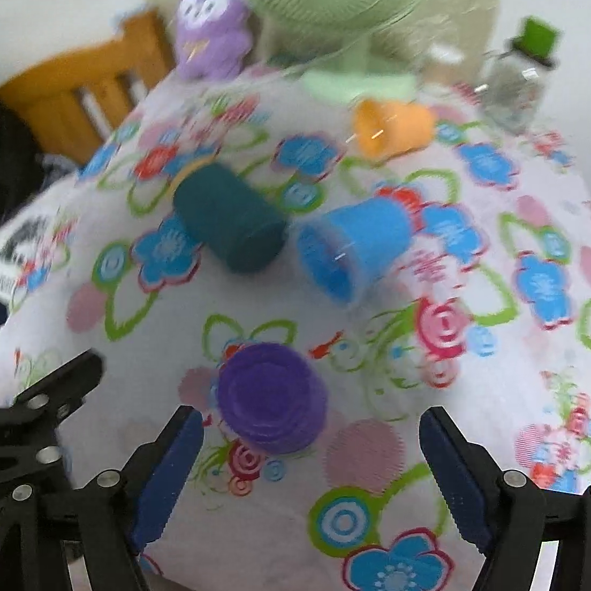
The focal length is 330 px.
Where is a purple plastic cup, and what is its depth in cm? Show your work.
Location: (273, 398)
Edge pixels: (241, 438), (304, 359)
Size in pixels = √((304 - 241)² + (438 - 359)²) = 101 px
True size ≈ 5.3 cm
Distance = focal length × true size / size in pixels = 330 × 5.3 / 101 = 17.3 cm
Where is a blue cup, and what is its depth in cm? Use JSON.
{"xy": [347, 248], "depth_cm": 20.4}
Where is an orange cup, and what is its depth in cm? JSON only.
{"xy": [388, 130], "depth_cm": 27.6}
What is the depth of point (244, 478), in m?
0.221
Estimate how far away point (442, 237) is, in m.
0.290
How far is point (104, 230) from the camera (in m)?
0.309
